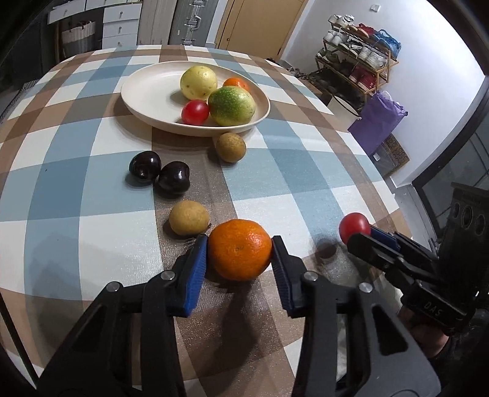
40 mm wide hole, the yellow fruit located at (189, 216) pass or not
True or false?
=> True.
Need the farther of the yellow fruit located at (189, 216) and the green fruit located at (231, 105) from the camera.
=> The green fruit.
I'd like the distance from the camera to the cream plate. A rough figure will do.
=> 208 mm.
